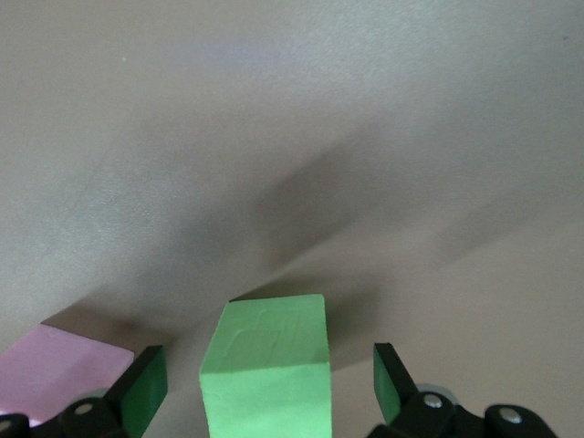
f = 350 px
(1) If a cover slid in from the right edge of the image, would the green block at <265, 378> be hidden before or after the pink block at <53, 365>?
Solution: before
(2) If grasping right here misses the pink block at <53, 365>, was the gripper too far to the left or right in the camera view?
Solution: right
